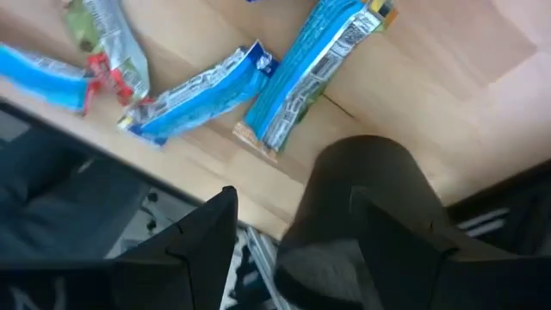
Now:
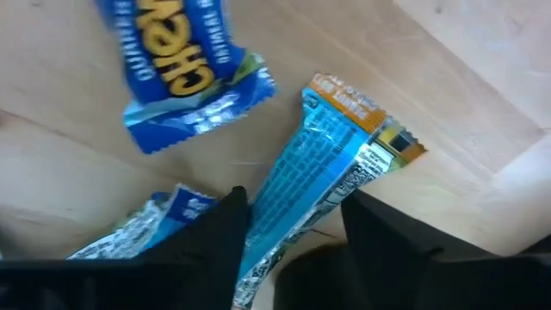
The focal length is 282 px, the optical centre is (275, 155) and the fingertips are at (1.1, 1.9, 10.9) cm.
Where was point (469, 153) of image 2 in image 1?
[463, 53]
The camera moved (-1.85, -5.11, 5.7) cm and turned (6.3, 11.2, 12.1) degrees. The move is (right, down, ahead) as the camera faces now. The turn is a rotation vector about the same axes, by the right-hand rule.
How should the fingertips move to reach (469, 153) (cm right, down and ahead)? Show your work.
In image 1: (463, 53)
Lens distortion: small
Corrected for the turn = (463, 53) rotated by (-6.3, -11.2, -12.1) degrees = (369, 68)
Shift in x = 369 - 469 = -100 px
Pixels from centre = 369 - 275 = 94 px
Depth = (focal length * move right - pixels from centre * move ahead) / shift = (282 * (-1.85) - 94 * 5.7) / (-100) = (-521.7 - 535.8) / (-100) = -1057.5 / (-100) = 10.6 cm
Right of the camera = (x - centre x) * depth / focal length = (469 - 275) * 10.6 / 282 = 7.3 cm
Down from the camera = (y - centre y) * depth / focal length = (153 - 155) * 10.6 / 282 = -0.1 cm
Offset = (right, down, depth) - fingertips = (7.3, -0.1, 10.6) - (1.1, 1.9, 10.9) = (6.2, -2.0, -0.3) cm
Would closing now pinch that exact spot? no
